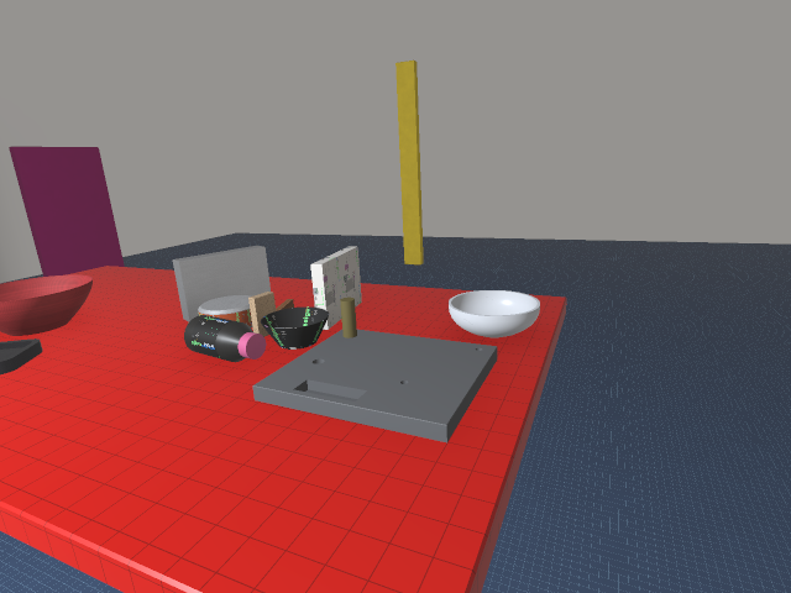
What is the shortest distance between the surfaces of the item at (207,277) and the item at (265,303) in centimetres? 13 cm
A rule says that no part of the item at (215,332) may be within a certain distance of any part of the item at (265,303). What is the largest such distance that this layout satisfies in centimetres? 4 cm
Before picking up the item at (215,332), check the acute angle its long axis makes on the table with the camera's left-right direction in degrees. 32°
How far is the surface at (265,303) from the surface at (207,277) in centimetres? 15 cm
